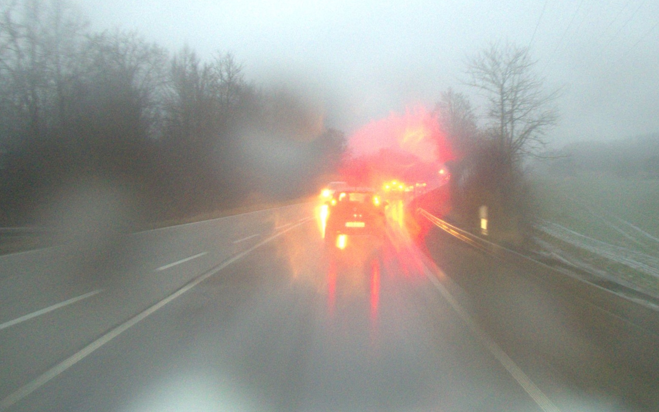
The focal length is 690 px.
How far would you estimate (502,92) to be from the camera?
97.5ft

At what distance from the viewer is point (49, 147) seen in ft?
84.6

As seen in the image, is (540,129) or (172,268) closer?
(172,268)

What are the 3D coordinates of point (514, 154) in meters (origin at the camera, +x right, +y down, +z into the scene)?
(8.36, -2.21, 30.50)

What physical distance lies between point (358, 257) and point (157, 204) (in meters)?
17.9

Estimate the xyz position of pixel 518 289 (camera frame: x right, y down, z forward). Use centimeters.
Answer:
(292, 122, 1052)

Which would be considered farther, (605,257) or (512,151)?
(605,257)

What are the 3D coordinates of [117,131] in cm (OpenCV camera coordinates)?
(-1002, -334, 3283)

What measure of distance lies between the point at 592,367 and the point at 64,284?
7724mm

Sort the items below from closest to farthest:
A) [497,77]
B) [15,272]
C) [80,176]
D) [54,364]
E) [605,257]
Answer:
1. [54,364]
2. [15,272]
3. [80,176]
4. [497,77]
5. [605,257]

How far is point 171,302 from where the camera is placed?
900 cm

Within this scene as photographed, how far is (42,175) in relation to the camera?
24.9m

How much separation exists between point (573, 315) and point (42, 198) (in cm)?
2001

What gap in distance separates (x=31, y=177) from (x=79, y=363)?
66.4 ft

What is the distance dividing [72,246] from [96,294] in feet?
26.8

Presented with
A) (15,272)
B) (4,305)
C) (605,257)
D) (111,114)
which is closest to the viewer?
(4,305)

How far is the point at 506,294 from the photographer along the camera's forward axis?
935 centimetres

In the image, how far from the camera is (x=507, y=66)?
96.2 ft

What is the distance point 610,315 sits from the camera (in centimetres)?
657

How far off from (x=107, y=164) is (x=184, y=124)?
19.4 metres

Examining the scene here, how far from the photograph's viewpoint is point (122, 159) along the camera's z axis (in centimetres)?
3298

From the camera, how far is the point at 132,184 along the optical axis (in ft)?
101

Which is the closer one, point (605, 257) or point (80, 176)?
point (80, 176)
